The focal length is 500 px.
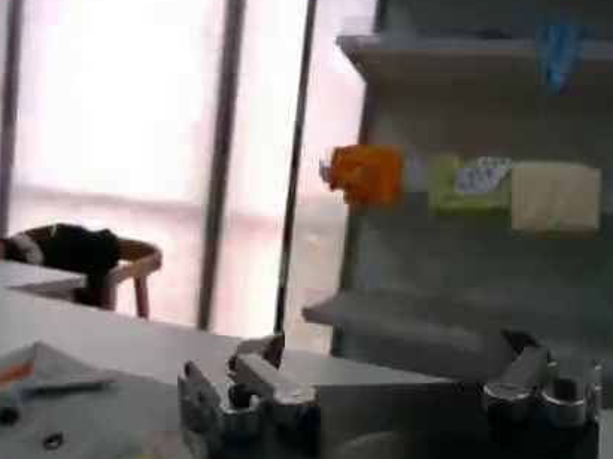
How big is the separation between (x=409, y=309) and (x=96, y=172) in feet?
5.693

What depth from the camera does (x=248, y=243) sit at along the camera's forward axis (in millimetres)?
2080

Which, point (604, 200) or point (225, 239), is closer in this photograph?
point (604, 200)

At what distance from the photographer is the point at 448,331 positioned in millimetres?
1142

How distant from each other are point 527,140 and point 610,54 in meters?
0.414

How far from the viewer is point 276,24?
79.66 inches

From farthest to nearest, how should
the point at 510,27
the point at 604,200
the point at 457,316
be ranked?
1. the point at 510,27
2. the point at 457,316
3. the point at 604,200

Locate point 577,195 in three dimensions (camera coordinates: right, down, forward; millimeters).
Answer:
(600, -75, 1022)

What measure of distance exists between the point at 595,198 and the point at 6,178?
2.679m

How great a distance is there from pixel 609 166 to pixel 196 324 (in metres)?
1.708

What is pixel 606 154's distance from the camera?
133.3 centimetres

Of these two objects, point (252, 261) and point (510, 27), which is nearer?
point (510, 27)

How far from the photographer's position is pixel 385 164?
119.6 cm

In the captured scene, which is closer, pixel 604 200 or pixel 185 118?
pixel 604 200

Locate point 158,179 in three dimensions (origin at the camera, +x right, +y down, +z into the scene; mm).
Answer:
(-642, -219, 2294)

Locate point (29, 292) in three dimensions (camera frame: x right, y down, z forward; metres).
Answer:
(-0.522, 0.121, 1.012)

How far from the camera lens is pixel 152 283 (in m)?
2.307

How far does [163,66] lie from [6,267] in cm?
135.9

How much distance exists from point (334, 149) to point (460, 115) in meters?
0.470

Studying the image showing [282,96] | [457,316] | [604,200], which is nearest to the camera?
[604,200]

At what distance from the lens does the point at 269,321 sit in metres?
2.034

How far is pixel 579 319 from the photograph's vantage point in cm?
133.2

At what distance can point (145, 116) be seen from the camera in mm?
2322
